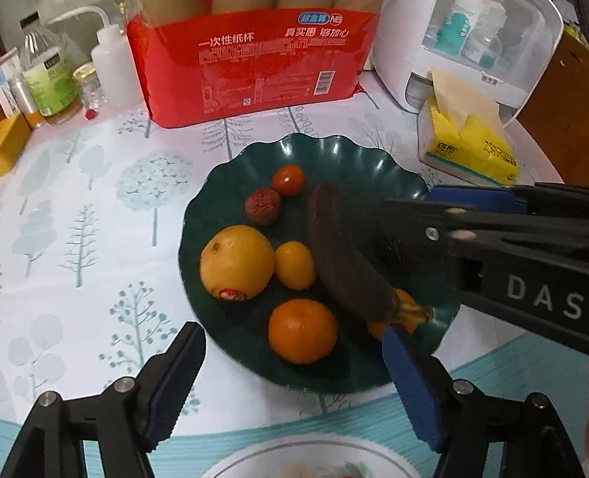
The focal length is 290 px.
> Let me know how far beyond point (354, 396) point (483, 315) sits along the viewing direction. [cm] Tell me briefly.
The distance from the camera to point (483, 315) exceeds that to point (354, 396) by 4.2 cm.
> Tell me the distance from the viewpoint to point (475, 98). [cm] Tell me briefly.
The camera sees point (475, 98) at a depth of 29.0 cm.
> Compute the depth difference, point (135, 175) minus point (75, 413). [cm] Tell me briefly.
Seen from the camera, point (135, 175) lies further off than point (75, 413) by about 21.8 cm.
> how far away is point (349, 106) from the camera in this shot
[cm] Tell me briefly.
From where the picture was taken, point (349, 106) is about 36.9 cm away.
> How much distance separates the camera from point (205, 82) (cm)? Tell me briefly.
In this image, the depth of point (205, 82) is roughly 26.7 cm.
